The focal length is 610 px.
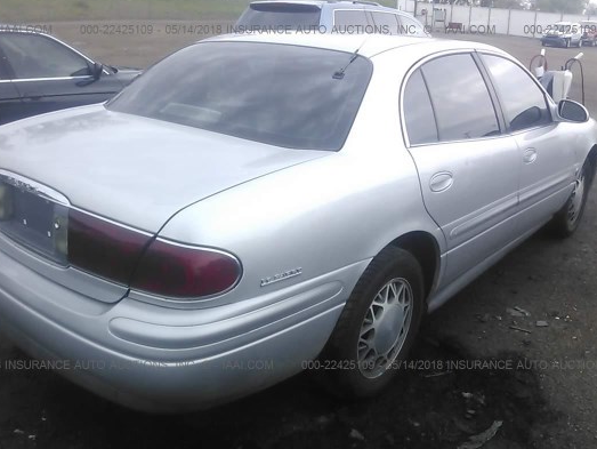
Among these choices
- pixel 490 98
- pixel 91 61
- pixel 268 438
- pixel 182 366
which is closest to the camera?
pixel 182 366

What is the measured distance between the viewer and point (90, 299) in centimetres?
211

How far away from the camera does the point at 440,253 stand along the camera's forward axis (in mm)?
2964

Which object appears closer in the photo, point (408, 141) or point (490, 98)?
point (408, 141)

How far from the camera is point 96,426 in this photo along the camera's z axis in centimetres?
259

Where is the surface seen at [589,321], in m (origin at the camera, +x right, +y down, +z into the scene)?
(1.74, 0.58, 3.67)

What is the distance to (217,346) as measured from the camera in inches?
77.8

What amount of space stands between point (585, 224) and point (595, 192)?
1101 mm

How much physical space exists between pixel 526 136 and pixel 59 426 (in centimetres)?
298

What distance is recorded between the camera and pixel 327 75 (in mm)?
2876

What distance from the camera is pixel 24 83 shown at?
544 cm

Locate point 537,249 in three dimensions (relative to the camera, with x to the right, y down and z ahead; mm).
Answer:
(1865, 197, 4796)

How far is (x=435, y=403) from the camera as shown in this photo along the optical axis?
2.85m

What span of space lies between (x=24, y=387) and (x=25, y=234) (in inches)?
35.0

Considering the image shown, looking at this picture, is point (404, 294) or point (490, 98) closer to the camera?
point (404, 294)

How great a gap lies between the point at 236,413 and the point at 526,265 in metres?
2.67

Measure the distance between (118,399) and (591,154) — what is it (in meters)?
4.18

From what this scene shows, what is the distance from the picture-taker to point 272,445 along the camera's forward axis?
253cm

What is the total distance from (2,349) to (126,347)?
148 centimetres

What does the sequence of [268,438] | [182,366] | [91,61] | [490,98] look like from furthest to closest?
[91,61] > [490,98] > [268,438] > [182,366]

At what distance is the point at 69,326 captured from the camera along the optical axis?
2.10m

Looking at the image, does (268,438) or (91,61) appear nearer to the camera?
(268,438)

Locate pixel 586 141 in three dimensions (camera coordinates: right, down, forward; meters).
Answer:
(2.13, -0.62, 4.56)
